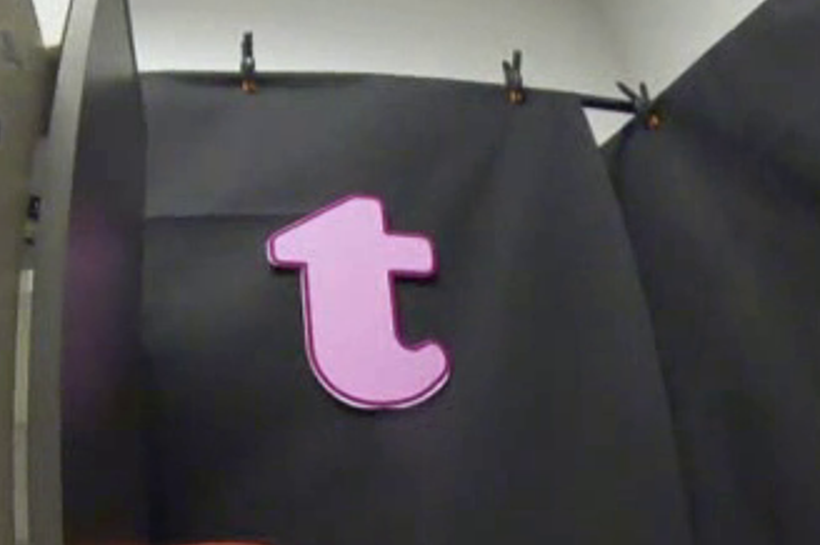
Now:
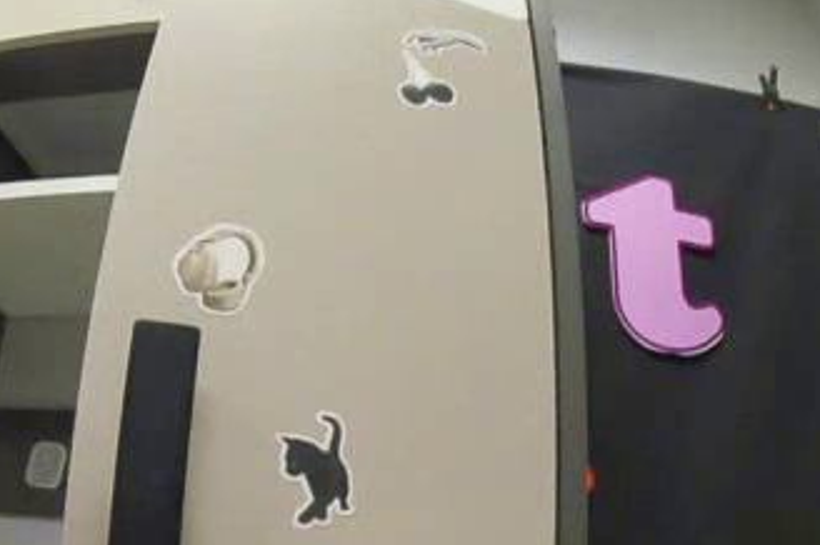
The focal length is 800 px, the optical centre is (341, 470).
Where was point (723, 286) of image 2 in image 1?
[447, 319]
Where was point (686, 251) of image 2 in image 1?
[398, 281]
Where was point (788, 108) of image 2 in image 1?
[534, 97]
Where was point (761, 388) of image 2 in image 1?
[495, 438]
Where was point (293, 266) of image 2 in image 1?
out of view
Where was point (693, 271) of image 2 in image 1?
[408, 304]
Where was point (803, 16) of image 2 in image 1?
out of view
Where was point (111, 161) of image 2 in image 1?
out of view
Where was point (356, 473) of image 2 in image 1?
out of view
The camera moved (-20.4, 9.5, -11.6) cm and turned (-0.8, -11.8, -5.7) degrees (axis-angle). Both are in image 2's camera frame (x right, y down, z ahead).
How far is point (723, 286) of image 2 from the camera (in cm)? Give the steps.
Same point in image 1: (447, 319)
Lens distortion: too large to triangulate
Estimated depth: about 101.6 cm
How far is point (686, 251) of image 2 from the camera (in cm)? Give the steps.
Same point in image 1: (398, 281)
Lens distortion: too large to triangulate
Estimated depth: about 103.5 cm
